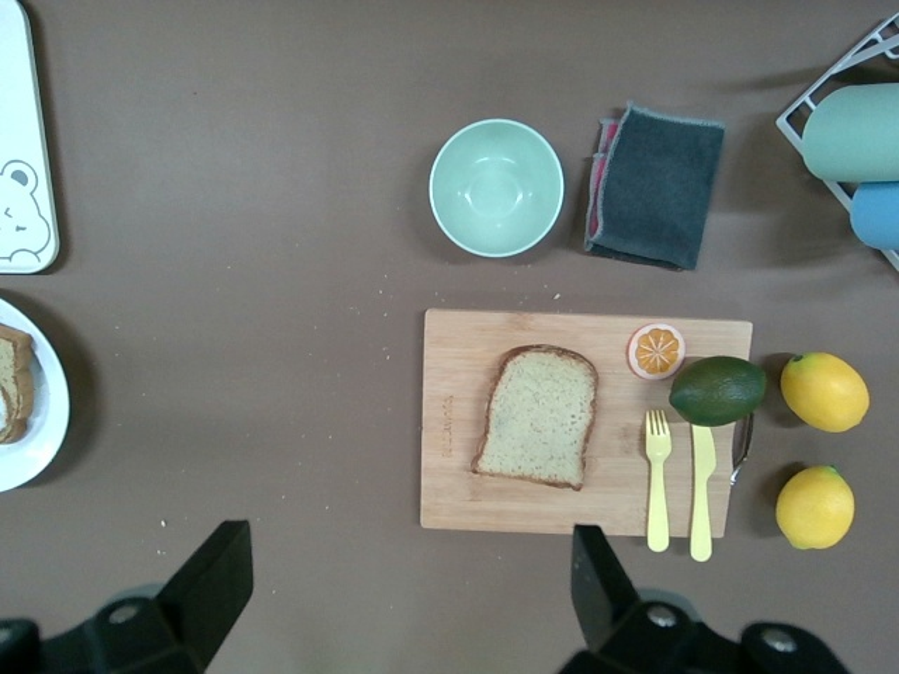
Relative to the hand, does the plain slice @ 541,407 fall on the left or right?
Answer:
right
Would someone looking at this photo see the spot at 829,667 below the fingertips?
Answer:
yes
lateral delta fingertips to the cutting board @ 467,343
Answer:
29 millimeters right
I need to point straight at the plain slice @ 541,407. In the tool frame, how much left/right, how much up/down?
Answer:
103 millimeters right, 53 millimeters down
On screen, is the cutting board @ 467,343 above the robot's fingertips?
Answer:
yes
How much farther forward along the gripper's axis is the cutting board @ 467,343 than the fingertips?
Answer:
~391 millimeters
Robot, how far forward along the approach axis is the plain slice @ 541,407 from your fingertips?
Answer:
~376 millimeters
